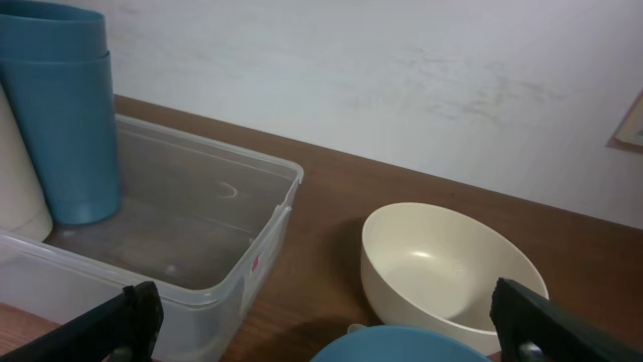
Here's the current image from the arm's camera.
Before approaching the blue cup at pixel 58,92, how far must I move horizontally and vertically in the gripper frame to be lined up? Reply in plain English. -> Shift 21.4 centimetres left and 2.7 centimetres up.
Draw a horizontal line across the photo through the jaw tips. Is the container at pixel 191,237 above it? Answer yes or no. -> Yes.
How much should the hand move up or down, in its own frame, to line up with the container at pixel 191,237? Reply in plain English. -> The gripper should go 13.5 centimetres down.
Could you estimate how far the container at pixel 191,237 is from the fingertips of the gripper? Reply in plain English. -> Distance from the fingertips to the container at pixel 191,237: 29.8 centimetres.
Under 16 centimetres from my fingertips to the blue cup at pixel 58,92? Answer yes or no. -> no
